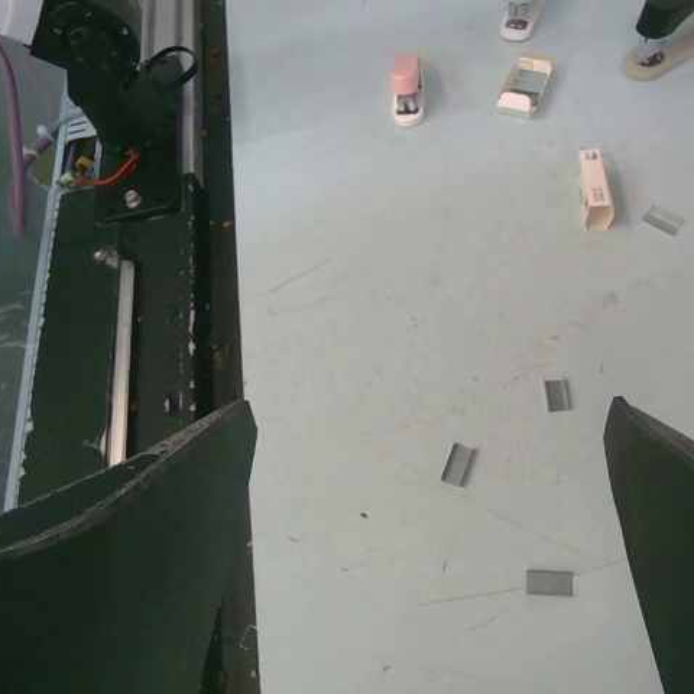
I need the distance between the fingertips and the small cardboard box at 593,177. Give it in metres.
0.360m
